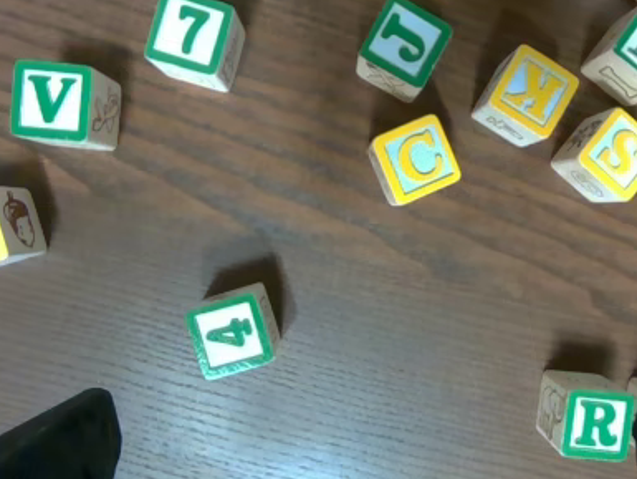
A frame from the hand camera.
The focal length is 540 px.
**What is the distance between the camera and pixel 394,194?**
22cm

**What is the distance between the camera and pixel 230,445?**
26cm

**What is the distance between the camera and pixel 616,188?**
22cm

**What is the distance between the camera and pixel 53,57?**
25cm

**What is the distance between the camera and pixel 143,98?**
25cm

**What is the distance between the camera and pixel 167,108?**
25cm

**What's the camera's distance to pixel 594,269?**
25cm

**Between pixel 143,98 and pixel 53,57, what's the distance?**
4cm

